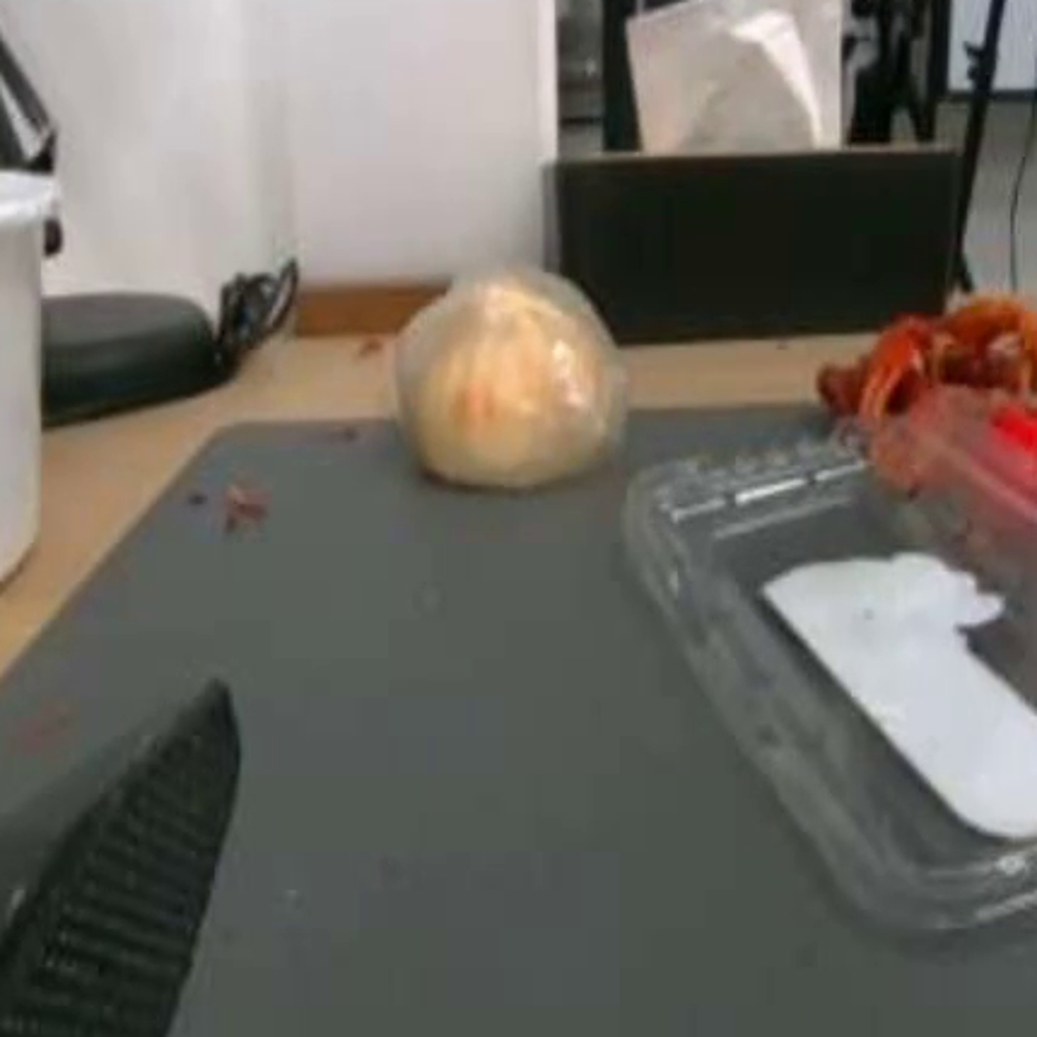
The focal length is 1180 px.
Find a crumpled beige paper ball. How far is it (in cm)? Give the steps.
Location: (505, 379)
Edges: (394, 377), (625, 377)
Size in pixels = 625 − 394 = 231 px
Real size ≈ 8.8 cm
Depth = focal length × real size ÷ size in pixels = 1180 × 8.8 ÷ 231 = 45.0 cm
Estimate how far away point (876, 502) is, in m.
0.392
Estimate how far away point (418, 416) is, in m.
0.448
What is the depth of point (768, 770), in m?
0.264
